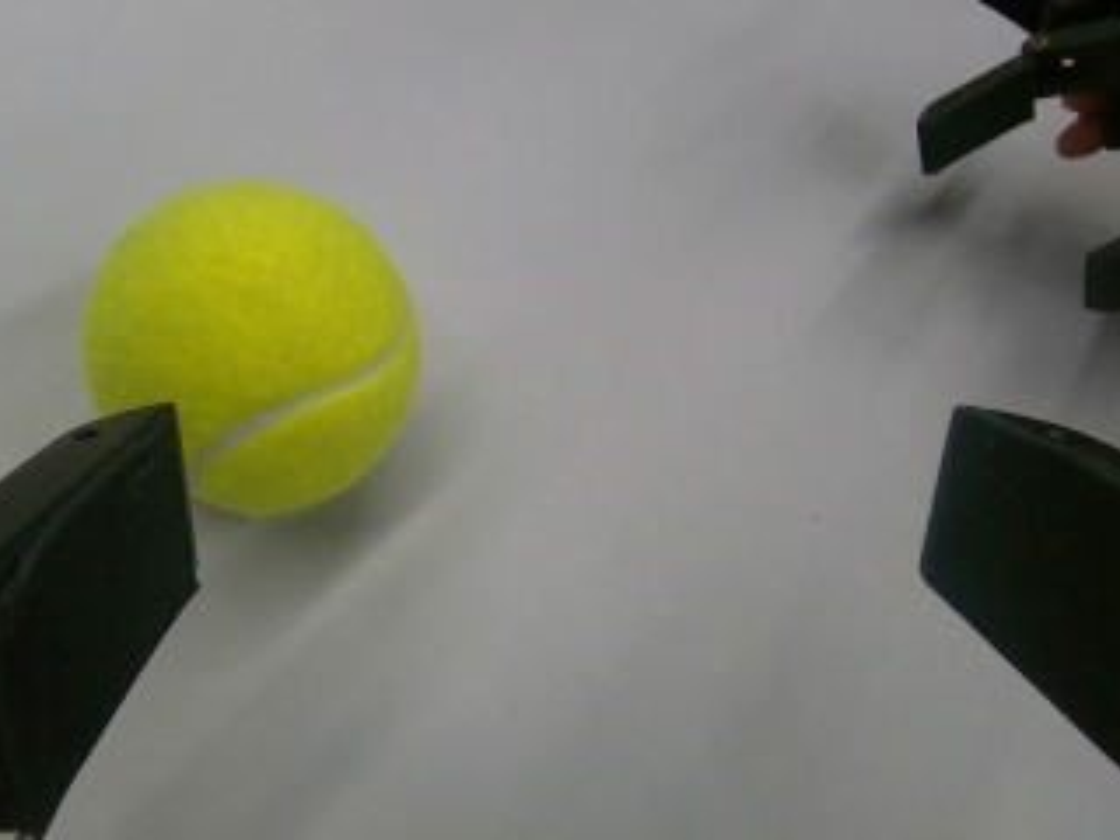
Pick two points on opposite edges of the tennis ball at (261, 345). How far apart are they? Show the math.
Physical span ≈ 6.2 cm
Endpoints: (129, 227), (382, 453)
Apparent span = sqrt((382 - 129)^2 + (453 - 227)^2) = 339 px
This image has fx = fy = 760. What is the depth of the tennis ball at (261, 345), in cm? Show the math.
Distance = focal length * physical span / apparent span = 760 * 6.2 / 339 = 13.9 cm
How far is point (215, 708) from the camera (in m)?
0.154
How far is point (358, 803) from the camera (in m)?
0.152
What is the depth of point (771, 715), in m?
0.183
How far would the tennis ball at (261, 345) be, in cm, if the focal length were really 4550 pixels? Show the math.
Distance = focal length * physical span / apparent span = 4550 * 6.2 / 339 = 83.2 cm
